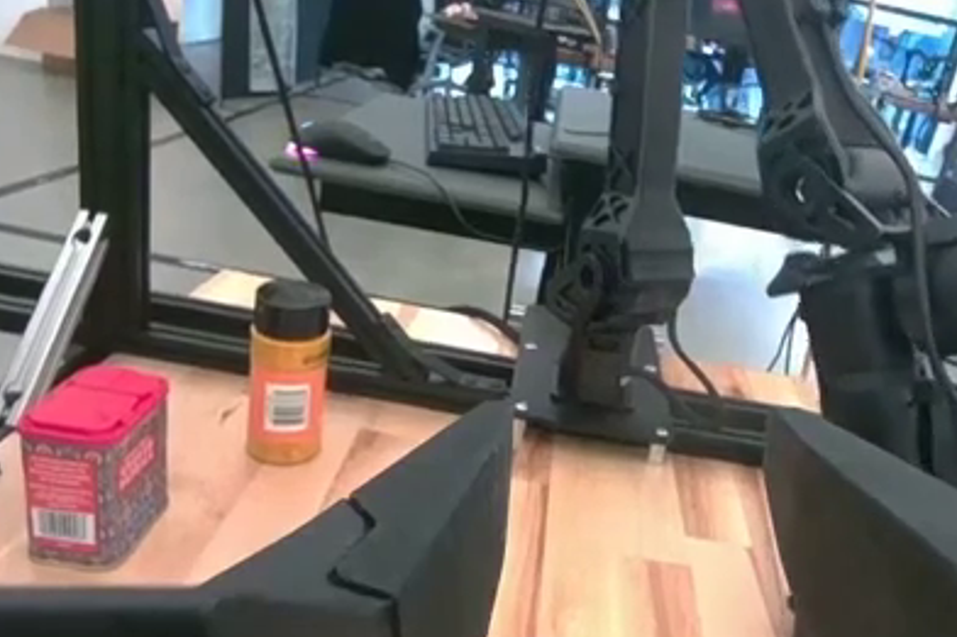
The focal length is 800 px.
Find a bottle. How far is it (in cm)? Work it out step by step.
Pixel: (289, 328)
Edges: (285, 463), (292, 283)
Apparent size = sqrt((292 - 285)^2 + (463 - 283)^2) = 180 px
Physical size: about 11.6 cm
Distance = focal length * physical size / apparent size = 800 * 11.6 / 180 = 51.6 cm
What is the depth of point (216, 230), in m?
2.993
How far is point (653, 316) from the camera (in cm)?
59.2
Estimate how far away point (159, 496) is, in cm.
43.8
